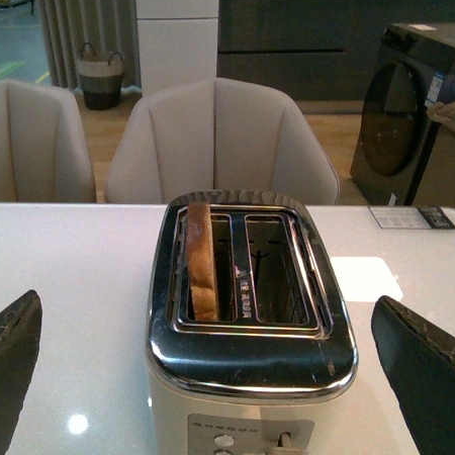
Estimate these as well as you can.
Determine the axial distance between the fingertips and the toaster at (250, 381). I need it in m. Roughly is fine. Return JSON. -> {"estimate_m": 0.09}
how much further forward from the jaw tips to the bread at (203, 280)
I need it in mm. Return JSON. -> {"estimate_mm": 165}
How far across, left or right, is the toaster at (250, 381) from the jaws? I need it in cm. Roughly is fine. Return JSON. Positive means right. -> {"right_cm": 4}
